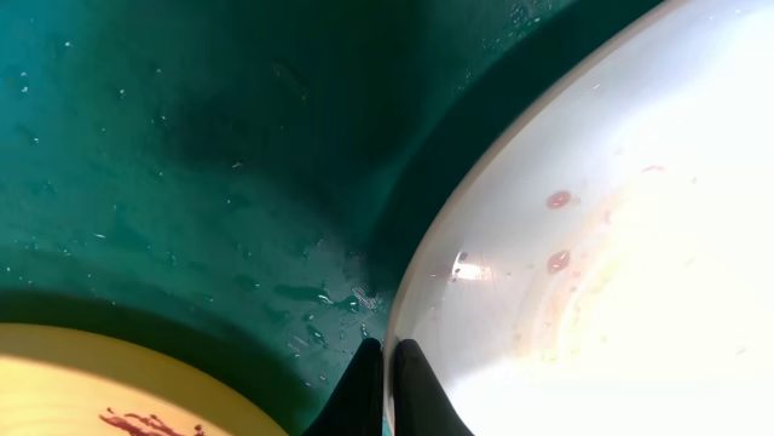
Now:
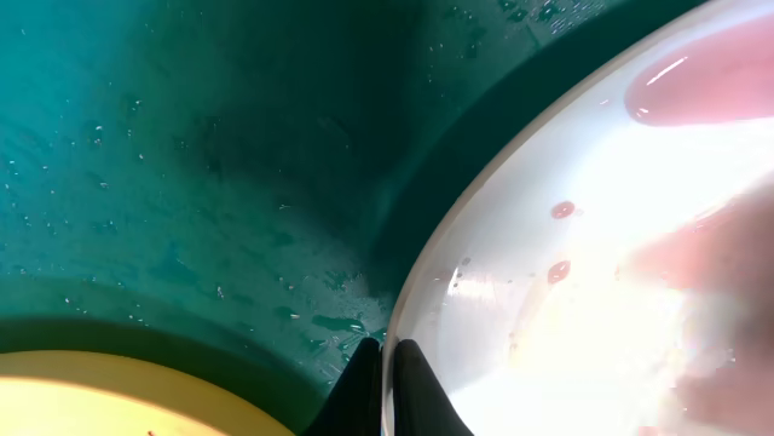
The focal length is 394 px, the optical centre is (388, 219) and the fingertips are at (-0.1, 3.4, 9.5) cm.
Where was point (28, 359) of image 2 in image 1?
out of view
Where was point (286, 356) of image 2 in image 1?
[247, 328]
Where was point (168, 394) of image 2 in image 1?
[133, 371]
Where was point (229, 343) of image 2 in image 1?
[186, 314]
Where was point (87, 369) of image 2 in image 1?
[44, 344]
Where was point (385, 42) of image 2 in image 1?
out of view
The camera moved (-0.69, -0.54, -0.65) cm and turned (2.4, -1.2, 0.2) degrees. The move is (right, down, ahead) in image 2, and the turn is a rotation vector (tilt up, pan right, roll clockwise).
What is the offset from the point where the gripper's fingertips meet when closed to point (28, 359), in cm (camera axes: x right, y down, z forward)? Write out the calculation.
In image 1: out of view, so can't triangulate
Estimated depth ~ 11.3 cm
Right of the camera ~ -10.5 cm
Down from the camera ~ 4.1 cm
From the fingertips = (right, down, depth) - fingertips = (-10.5, 4.1, 11.3) - (-0.1, 3.4, 9.5) = (-10.4, 0.7, 1.8) cm
Between the fingers? no
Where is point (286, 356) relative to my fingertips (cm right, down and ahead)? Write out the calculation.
In image 1: (247, 328)
Lens distortion: small
Without the rotation = (247, 328) rotated by (-2.4, 1.2, -0.2) degrees = (255, 346)
Shift in x = 255 - 286 = -31 px
Pixels from centre = 255 - 388 = -133 px
Depth = (focal length * move right - pixels from centre * move ahead) / shift = (394 * (-0.69) - (-133) * (-0.65)) / (-31) = (-271.86 - 86.45) / (-31) = -358.31 / (-31) = 11.6 cm
Right of the camera = (x - centre x) * depth / focal length = (286 - 388) * 11.6 / 394 = -3.0 cm
Down from the camera = (y - centre y) * depth / focal length = (356 - 219) * 11.6 / 394 = 4.0 cm
From the fingertips = (right, down, depth) - fingertips = (-3.0, 4.0, 11.6) - (-0.1, 3.4, 9.5) = (-2.9, 0.6, 2.1) cm
Between the fingers? maybe
